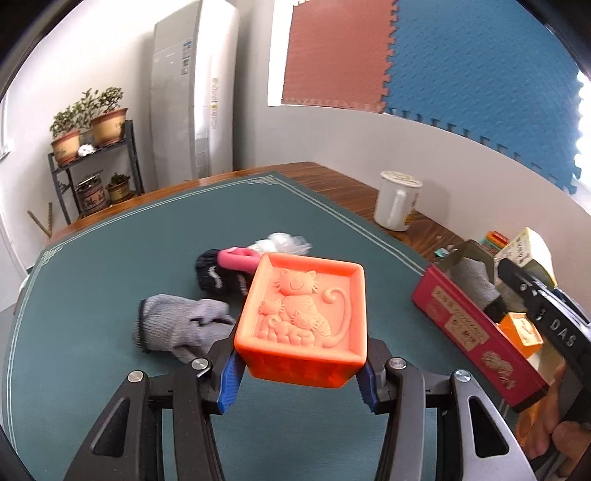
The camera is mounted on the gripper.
what is distance between the grey sock at pixel <477, 281> and the container at pixel <477, 326>
Measure in centimeters.
9.1 centimeters
What depth would a depth sensor at the camera report for the grey sock at pixel <477, 281> (centimeters)?
24.4 centimeters
What distance is the white wad at pixel <283, 242> from the camera at (centimeters)?
29.8 centimeters
does the black sock at pixel <214, 274> sit closer to the lens than the tall air conditioner at pixel <192, 100> does
yes
Please tell me the depth of the grey glove at pixel <177, 326> as seen from the camera. Measure in centimeters.
17.0 centimeters
Camera-to-container at pixel <477, 326> range (centimeters)?
18.4 centimeters
Tell me the distance between the camera and the white mug at pixel <397, 200>. Measure in centimeters.
37.1 centimeters
